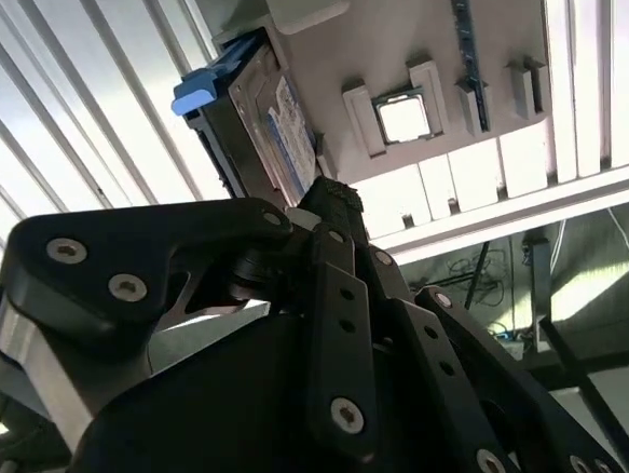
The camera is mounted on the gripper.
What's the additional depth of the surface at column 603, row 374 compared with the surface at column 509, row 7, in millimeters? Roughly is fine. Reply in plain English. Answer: Compared with the surface at column 509, row 7, the surface at column 603, row 374 is farther from the lens by 1409 millimeters.
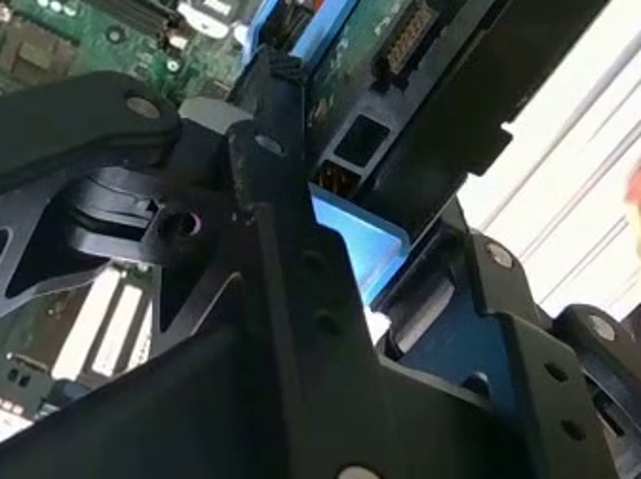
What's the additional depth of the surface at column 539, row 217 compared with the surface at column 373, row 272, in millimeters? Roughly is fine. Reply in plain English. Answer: Compared with the surface at column 373, row 272, the surface at column 539, row 217 is farther from the lens by 396 millimeters.
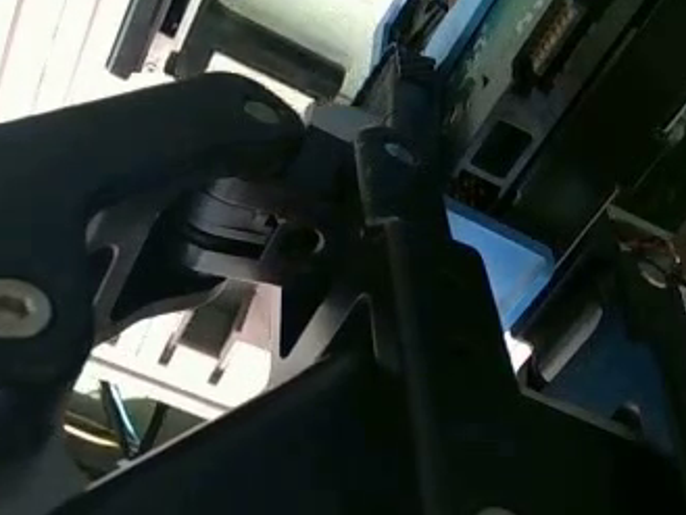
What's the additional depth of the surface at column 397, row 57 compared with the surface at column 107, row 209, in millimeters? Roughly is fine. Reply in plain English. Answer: Compared with the surface at column 107, row 209, the surface at column 397, row 57 is farther from the lens by 66 millimeters.
